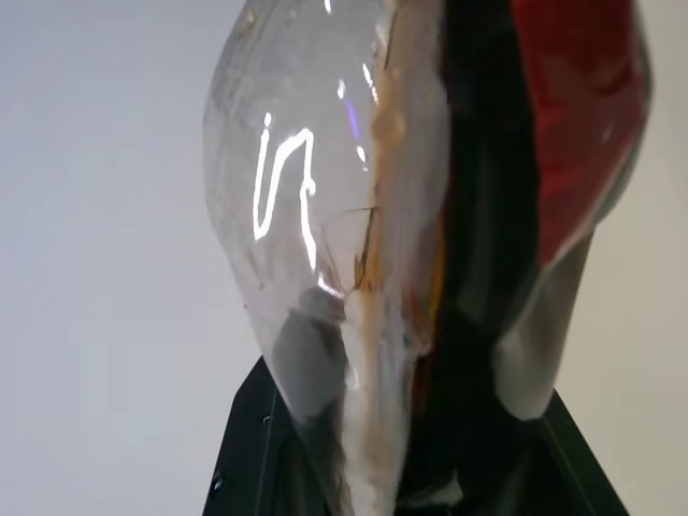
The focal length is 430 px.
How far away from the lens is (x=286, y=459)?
0.06 m

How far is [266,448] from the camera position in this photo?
0.06 metres

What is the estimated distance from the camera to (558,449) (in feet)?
0.22

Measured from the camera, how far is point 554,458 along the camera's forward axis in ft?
0.21

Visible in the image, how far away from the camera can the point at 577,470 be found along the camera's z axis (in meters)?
0.06
